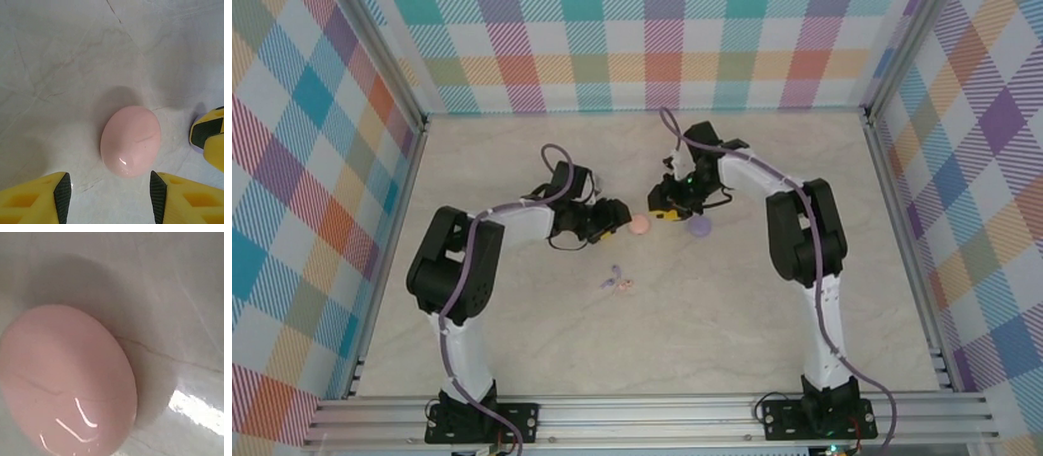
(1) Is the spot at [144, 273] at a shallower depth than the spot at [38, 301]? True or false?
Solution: True
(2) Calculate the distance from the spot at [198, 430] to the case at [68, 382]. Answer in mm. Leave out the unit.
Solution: 37
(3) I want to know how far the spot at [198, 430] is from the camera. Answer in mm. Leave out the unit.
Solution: 121
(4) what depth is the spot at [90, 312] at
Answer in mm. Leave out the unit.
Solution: 131
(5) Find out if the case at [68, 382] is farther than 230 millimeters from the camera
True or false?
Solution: False
